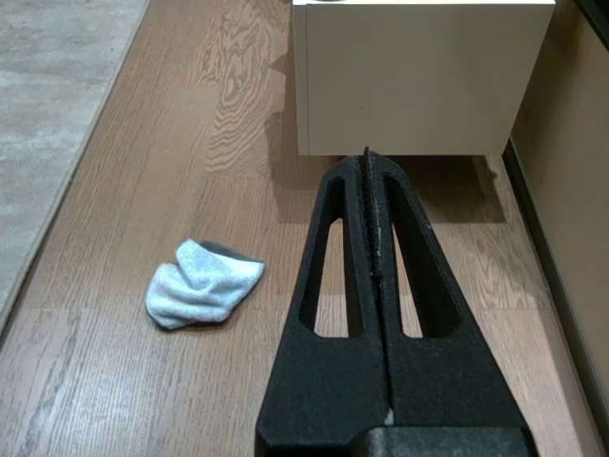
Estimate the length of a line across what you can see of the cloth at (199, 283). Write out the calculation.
True span ≈ 12.6 cm
Opposite edges: (174, 263), (231, 310)
Span in the image = √((231 - 174)² + (310 - 263)²) = 74 px
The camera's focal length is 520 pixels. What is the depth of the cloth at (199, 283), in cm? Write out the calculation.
Depth = focal length × true span / span in the image = 520 × 12.6 / 74 = 88.5 cm
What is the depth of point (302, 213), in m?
1.006
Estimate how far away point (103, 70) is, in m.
1.312
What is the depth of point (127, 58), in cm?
135.3
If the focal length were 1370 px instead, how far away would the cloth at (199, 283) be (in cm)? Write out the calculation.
Depth = focal length × true span / span in the image = 1370 × 12.6 / 74 = 233.3 cm
